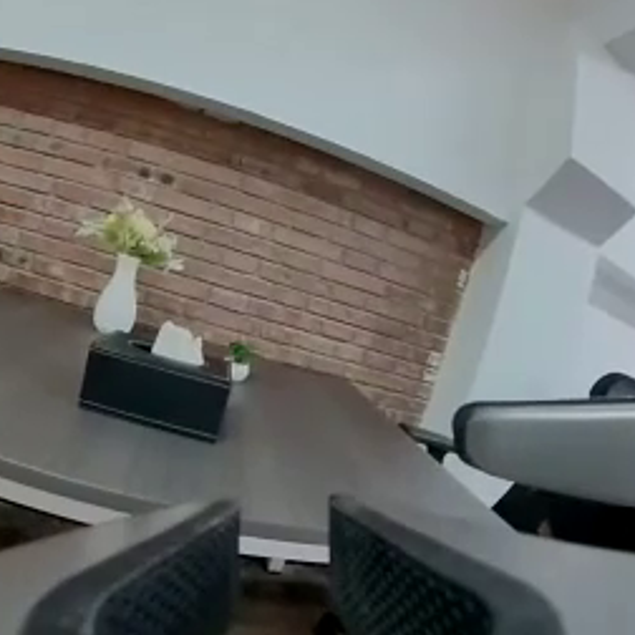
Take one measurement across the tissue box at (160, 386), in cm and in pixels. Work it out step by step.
Real size ~ 20.3 cm
Edges: (87, 366), (225, 405)
Size in pixels = sqrt((225 - 87)**2 + (405 - 366)**2) = 143 px
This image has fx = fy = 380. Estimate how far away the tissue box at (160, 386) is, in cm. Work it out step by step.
Depth = focal length * real size / size in pixels = 380 * 20.3 / 143 = 53.9 cm
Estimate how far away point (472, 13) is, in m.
1.013
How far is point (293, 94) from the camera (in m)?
0.961
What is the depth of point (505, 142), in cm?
109.4
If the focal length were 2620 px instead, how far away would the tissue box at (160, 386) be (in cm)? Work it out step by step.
Depth = focal length * real size / size in pixels = 2620 * 20.3 / 143 = 371.9 cm
